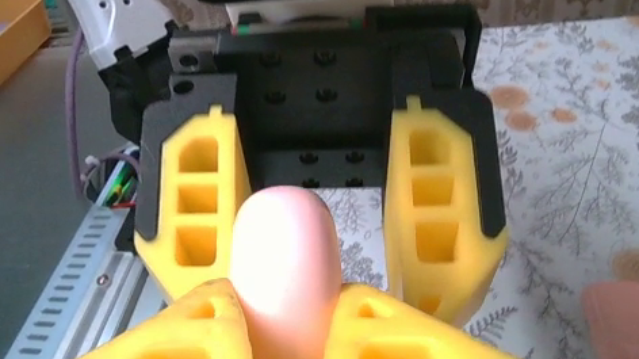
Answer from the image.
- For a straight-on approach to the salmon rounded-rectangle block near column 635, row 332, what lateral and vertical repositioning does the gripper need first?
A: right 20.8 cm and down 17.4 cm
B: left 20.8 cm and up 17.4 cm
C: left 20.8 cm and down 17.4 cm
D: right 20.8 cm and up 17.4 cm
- A
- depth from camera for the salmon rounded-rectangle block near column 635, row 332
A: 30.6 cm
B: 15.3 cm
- A
